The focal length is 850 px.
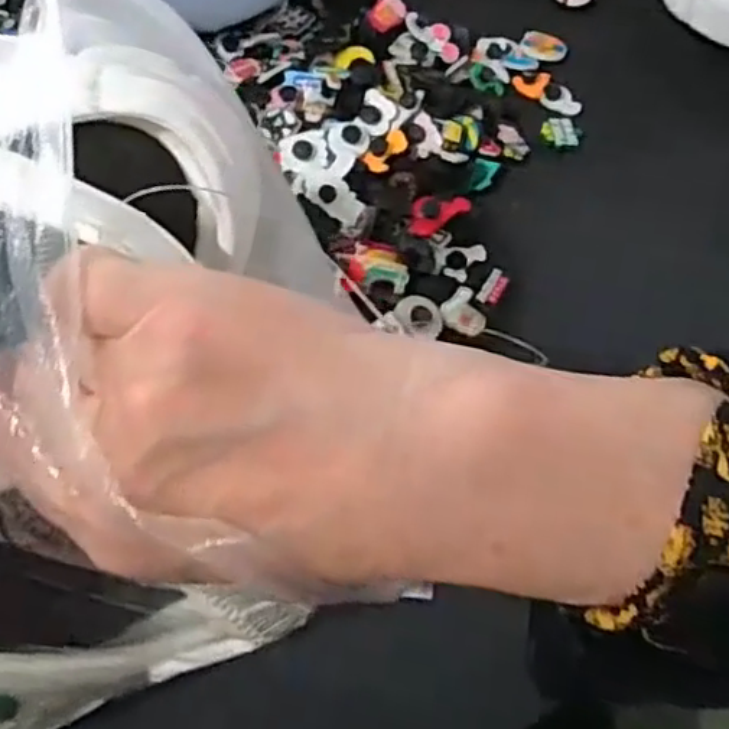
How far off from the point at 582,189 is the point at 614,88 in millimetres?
92

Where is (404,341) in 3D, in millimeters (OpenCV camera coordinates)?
(9, -6, 198)

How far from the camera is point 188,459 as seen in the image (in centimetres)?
19.6

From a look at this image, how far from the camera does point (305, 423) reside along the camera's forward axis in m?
0.197

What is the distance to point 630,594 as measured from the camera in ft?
0.646

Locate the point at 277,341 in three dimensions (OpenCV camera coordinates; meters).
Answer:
(-0.020, -0.006, 0.196)

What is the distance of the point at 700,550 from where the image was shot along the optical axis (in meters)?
0.193

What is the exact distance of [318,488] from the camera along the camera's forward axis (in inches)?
7.81

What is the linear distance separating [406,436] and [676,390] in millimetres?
63

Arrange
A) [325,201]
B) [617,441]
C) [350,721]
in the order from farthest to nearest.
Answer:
1. [325,201]
2. [350,721]
3. [617,441]

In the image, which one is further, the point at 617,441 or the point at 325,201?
the point at 325,201

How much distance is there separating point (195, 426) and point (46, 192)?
70mm

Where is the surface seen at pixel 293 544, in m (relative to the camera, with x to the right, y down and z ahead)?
(-0.017, 0.040, 0.202)

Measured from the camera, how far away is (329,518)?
0.200m

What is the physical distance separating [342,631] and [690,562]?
20.4cm

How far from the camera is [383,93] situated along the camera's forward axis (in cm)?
50.0

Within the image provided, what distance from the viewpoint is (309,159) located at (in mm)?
477

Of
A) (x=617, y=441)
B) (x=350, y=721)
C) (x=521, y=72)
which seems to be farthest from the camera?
(x=521, y=72)

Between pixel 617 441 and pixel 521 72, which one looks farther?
pixel 521 72

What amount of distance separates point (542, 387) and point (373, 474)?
4.2 cm

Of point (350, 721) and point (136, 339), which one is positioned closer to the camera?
point (136, 339)

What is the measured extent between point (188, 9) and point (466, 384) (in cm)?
38.8

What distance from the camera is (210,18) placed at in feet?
1.632
